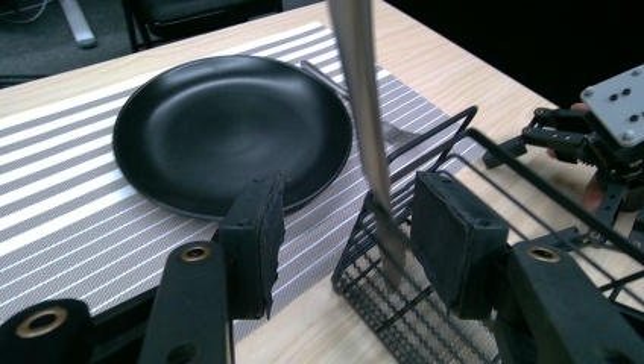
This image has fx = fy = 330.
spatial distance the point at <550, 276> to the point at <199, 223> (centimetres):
25
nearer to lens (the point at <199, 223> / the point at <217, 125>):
point at <199, 223>
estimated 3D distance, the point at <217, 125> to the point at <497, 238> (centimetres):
29
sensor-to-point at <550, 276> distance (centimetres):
6
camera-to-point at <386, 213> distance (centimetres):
14
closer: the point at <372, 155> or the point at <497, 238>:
point at <497, 238>
